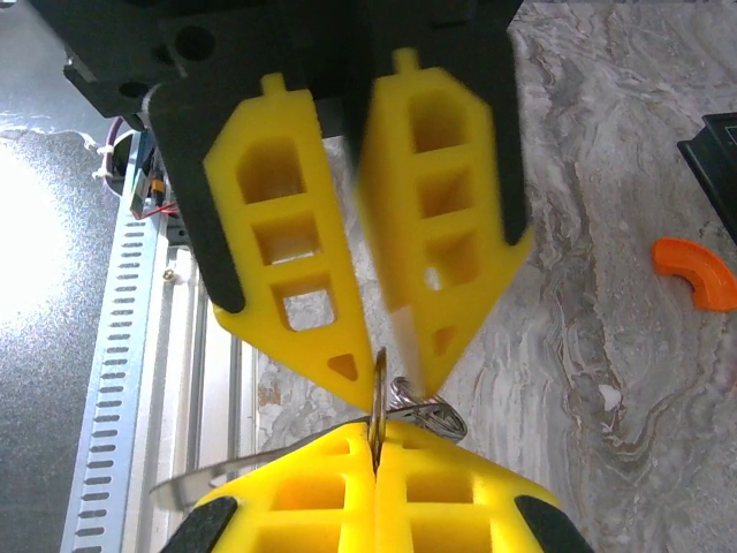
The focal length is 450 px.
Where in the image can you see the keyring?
(427, 411)

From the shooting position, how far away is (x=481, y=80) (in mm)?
81

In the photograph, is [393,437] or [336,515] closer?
[336,515]

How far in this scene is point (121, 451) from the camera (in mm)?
333

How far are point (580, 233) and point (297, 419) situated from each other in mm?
322

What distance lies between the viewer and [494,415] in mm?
362

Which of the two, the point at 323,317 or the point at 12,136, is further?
the point at 12,136

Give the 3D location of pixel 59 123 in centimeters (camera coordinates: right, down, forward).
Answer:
(-32.1, -15.8, 46.0)

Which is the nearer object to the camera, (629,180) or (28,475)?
(28,475)

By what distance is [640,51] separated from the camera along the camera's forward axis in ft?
1.891

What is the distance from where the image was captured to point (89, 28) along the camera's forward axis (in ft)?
0.241

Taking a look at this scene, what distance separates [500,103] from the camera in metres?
0.082

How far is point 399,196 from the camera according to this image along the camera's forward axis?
82mm

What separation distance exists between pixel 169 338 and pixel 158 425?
7.0 cm

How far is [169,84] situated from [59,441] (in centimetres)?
36.2

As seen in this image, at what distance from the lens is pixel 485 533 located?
0.059 meters

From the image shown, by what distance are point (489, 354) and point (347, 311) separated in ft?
1.067

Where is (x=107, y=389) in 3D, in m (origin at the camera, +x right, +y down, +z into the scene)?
(-0.207, 0.089, 0.351)
